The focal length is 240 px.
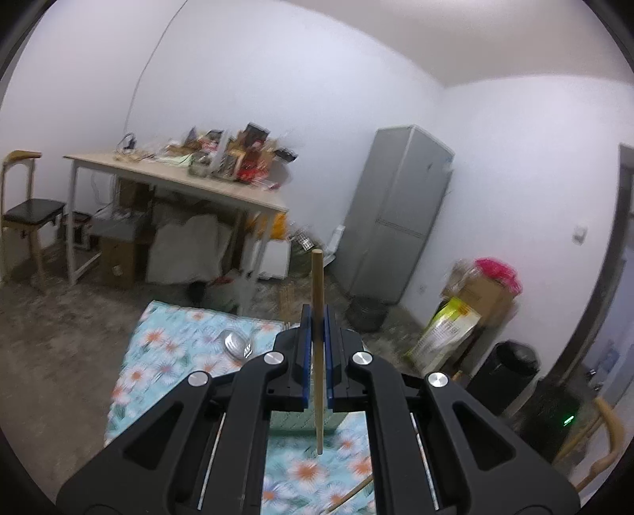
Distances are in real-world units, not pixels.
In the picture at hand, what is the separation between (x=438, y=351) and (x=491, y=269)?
0.653 meters

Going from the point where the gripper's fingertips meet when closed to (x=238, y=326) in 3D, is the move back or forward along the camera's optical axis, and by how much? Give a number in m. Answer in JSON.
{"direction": "forward", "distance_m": 0.388}

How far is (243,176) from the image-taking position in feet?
4.500

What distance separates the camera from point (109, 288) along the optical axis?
3.361ft

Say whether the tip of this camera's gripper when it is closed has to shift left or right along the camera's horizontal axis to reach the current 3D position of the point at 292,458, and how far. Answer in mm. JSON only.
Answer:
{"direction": "left", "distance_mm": 39}

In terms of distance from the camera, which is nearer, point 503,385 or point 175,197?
point 503,385

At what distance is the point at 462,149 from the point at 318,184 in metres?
1.567

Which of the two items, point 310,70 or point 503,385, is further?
point 310,70

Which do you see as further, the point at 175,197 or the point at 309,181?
the point at 309,181

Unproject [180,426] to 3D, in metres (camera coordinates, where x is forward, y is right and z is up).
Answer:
(0.047, -0.039, -0.049)

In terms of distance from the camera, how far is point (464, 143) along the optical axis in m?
2.017

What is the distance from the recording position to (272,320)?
148.6cm

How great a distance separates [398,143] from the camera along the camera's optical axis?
6.306ft

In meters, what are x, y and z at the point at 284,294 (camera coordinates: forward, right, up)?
(1.870, -0.262, -0.324)

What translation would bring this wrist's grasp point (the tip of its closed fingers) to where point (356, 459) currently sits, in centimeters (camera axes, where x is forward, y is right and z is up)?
(16.4, 6.3, -31.0)

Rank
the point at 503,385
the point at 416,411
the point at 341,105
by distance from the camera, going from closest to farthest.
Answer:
the point at 416,411, the point at 503,385, the point at 341,105

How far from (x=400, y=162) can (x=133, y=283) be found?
2.155 m

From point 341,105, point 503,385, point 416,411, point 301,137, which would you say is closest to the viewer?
point 416,411

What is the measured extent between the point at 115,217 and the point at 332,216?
6.525ft

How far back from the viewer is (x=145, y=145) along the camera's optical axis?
130.6 centimetres

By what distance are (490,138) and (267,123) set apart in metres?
2.145

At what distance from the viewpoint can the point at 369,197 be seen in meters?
2.202

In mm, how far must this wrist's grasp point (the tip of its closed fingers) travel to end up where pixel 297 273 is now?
2160

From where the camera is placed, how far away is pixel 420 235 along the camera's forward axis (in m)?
2.201

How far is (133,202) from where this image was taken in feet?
4.628

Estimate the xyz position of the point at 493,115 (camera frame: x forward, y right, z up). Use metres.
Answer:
(1.657, 1.731, 1.354)

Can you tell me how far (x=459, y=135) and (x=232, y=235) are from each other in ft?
8.057
